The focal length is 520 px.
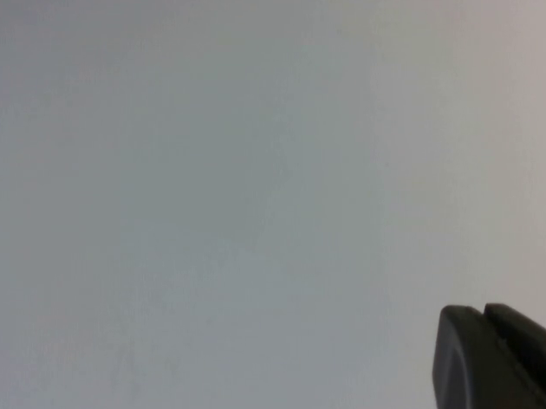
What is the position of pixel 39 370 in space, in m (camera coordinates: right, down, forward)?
(-0.178, 0.127, 0.401)

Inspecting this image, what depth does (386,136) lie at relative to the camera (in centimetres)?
41.5

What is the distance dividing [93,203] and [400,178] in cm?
24.2

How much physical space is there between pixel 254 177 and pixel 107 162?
0.116 m

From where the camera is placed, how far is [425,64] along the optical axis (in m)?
0.420

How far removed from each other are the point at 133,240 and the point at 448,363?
33.7 cm

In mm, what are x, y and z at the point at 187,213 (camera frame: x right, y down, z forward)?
(-67, 7, 411)

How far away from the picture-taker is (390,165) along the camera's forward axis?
0.414m

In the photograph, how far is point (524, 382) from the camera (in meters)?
0.079

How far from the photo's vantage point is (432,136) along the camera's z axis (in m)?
0.416

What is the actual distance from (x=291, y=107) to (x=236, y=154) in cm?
5.8

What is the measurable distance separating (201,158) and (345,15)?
16.2 centimetres

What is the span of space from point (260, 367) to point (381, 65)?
0.837ft

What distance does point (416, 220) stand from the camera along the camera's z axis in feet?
1.346

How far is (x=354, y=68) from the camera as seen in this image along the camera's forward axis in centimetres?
41.9

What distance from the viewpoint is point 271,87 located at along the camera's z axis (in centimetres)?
41.7

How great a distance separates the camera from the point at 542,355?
8.8 centimetres

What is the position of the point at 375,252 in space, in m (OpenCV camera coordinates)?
(0.080, 0.038, 0.408)
